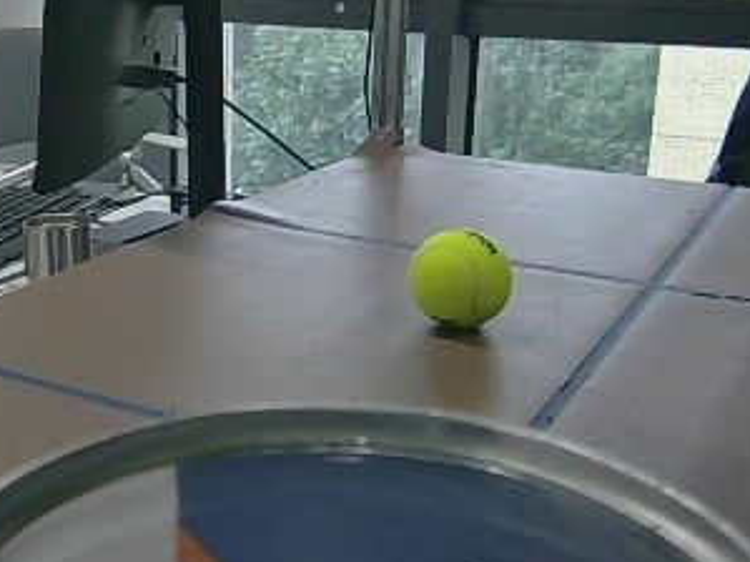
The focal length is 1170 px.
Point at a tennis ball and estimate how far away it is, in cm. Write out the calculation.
Position in the image: (462, 279)
Endpoints: (410, 278), (510, 278)
Apparent size = 510 - 410 = 100 px
Actual size ≈ 6.5 cm
Depth = focal length · actual size / apparent size = 1170 · 6.5 / 100 = 76.0 cm
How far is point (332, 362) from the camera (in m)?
0.729
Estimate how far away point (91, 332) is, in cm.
77.8
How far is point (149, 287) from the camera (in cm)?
87.5
